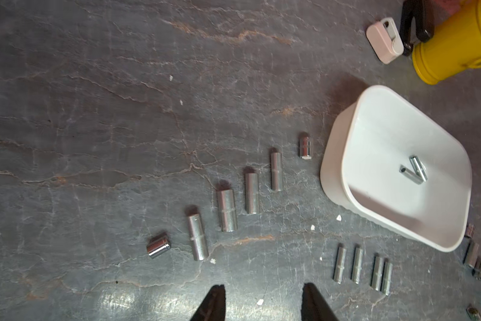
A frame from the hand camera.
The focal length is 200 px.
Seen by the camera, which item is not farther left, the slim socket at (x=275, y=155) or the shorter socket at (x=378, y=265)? The shorter socket.
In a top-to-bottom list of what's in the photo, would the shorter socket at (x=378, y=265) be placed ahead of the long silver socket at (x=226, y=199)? No.
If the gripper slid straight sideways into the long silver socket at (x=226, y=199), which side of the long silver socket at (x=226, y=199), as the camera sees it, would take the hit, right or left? Right.
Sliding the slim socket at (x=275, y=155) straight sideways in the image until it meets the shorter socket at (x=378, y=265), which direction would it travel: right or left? Right.
